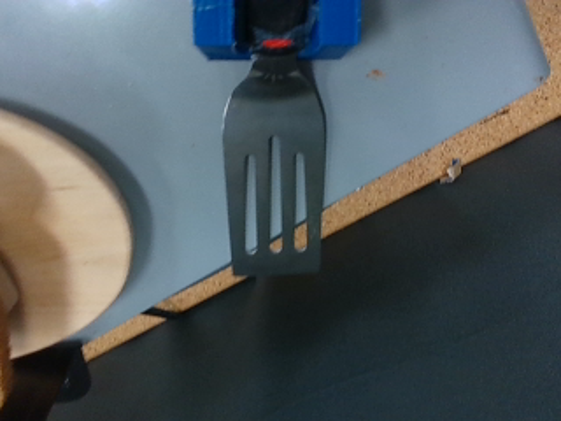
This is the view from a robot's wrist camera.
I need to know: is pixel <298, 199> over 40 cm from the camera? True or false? false
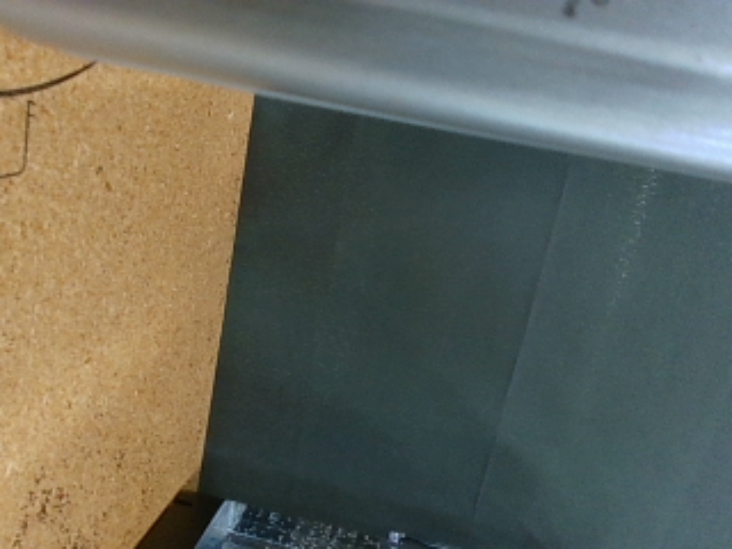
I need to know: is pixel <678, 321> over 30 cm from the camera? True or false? true
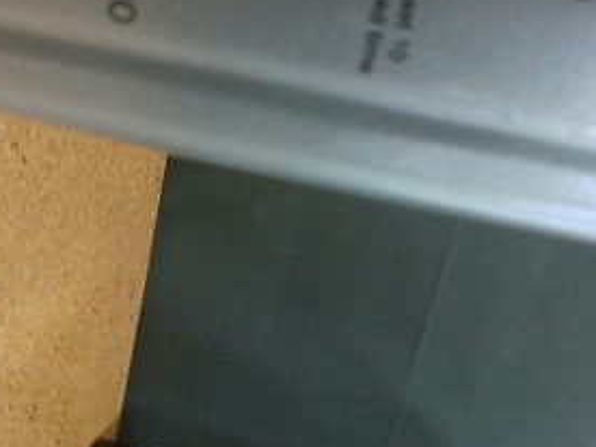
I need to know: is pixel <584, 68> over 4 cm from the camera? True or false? true
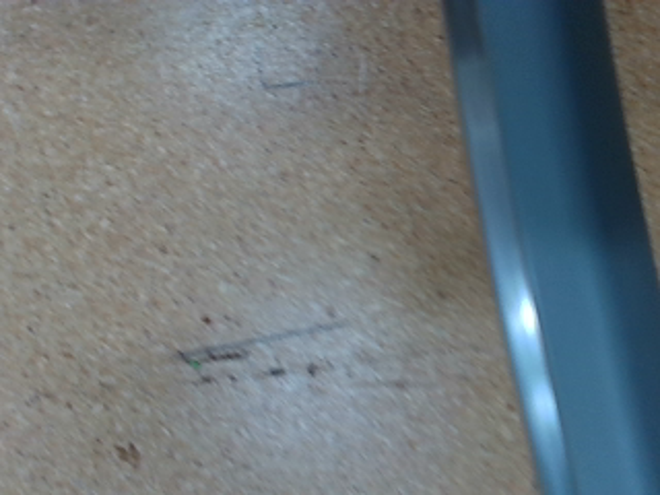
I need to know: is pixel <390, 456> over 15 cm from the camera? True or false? true
